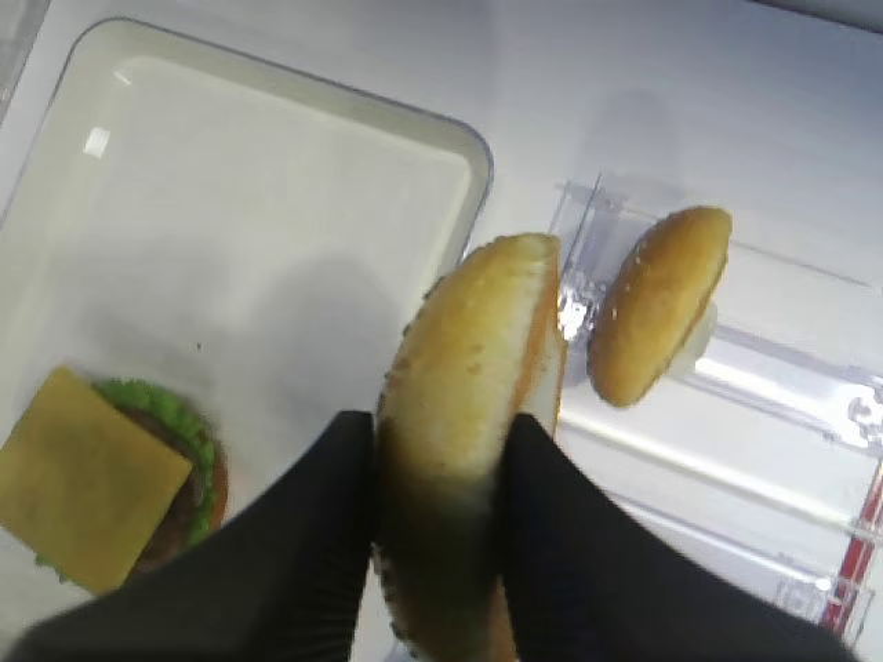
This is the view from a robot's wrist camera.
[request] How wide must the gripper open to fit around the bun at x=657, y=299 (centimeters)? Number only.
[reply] 3.7
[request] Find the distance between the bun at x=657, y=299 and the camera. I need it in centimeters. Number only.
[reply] 25.8
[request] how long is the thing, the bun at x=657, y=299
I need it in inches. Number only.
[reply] 3.4
